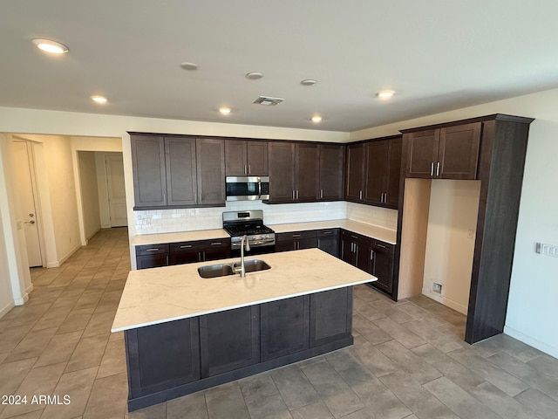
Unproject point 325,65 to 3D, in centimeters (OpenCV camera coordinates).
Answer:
(35, -108, 206)

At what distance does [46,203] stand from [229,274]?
15.1 feet

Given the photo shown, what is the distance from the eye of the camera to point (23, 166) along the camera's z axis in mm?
4961

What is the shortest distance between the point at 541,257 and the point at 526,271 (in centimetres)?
22

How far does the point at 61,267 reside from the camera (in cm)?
537

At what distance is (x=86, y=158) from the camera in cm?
780

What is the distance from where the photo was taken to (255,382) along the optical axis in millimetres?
2434

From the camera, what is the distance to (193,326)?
87.9 inches

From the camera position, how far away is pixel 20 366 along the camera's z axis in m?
2.63

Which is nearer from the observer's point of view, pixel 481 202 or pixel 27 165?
pixel 481 202

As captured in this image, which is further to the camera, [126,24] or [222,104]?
[222,104]

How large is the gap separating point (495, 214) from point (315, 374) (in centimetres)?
242

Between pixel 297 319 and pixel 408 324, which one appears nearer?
pixel 297 319

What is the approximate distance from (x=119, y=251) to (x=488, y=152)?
7.05 m

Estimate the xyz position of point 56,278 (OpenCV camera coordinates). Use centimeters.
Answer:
(-385, 120, 477)

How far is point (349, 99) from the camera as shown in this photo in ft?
10.0

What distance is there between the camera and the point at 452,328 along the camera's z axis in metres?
3.32

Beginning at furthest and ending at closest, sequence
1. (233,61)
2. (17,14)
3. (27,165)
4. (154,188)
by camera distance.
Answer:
1. (27,165)
2. (154,188)
3. (233,61)
4. (17,14)

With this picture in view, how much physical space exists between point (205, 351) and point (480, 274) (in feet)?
9.35

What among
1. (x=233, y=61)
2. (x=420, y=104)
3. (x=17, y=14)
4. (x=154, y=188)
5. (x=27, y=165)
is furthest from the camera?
(x=27, y=165)

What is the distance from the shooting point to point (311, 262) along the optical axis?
3061mm

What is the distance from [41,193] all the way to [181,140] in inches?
131

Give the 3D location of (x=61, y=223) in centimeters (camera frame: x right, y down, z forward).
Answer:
(-456, 28, 579)
